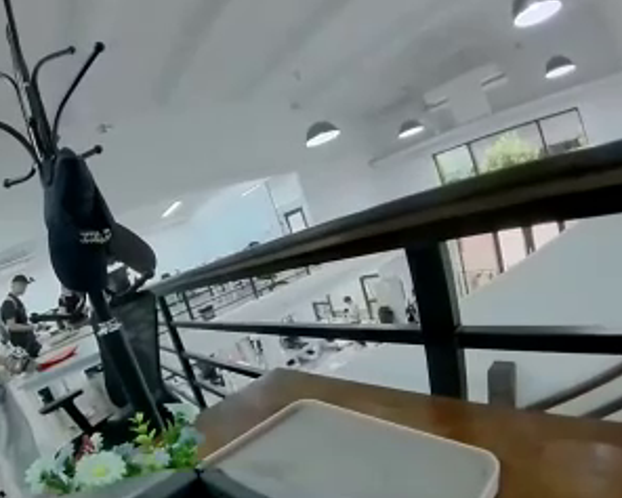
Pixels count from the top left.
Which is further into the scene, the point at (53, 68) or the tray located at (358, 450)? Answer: the point at (53, 68)
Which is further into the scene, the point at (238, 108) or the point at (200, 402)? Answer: the point at (238, 108)
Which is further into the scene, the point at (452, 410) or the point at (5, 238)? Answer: the point at (5, 238)
